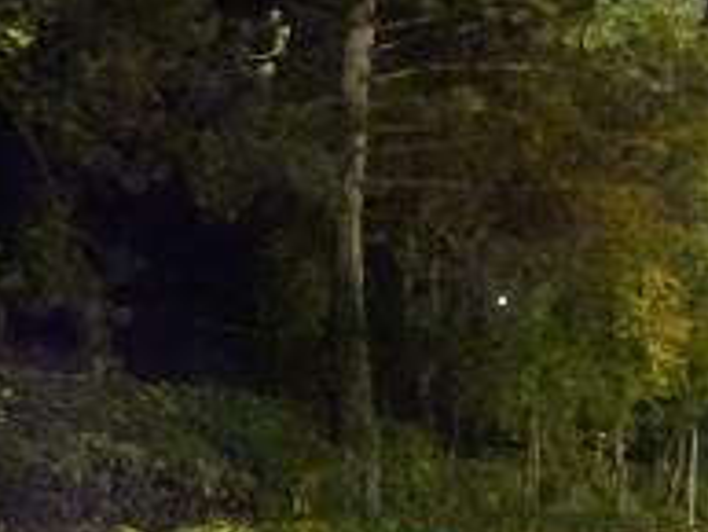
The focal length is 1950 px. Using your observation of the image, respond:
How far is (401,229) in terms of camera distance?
127 ft

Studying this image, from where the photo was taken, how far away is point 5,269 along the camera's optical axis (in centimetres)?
2731

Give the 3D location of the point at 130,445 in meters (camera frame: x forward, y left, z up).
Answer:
(27.21, 3.12, -2.51)

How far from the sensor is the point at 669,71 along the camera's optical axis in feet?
122

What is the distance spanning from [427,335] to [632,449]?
17.7 meters

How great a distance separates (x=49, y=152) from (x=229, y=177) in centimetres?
309

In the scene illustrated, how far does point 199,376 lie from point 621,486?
35.1 ft

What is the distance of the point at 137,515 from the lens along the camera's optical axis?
26.6 m

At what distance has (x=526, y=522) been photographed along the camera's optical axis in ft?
110

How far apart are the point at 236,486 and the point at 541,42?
10.3 m

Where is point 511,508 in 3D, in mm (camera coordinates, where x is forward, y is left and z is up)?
(34526, -2805, -4302)

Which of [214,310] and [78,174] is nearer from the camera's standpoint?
[78,174]

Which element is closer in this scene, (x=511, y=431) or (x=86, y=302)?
(x=86, y=302)

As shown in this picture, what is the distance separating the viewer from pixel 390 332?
138ft

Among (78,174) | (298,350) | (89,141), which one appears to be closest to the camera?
(89,141)

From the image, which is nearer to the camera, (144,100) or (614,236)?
(144,100)

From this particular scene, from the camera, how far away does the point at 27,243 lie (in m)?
30.1

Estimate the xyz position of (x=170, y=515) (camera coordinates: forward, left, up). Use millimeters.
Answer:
(27301, 2570, -3498)

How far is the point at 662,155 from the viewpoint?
3933cm

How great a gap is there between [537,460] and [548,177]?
7.04m

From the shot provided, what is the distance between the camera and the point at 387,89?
1420 inches

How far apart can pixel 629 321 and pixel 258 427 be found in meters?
11.5

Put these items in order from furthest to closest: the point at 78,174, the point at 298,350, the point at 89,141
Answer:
1. the point at 298,350
2. the point at 78,174
3. the point at 89,141
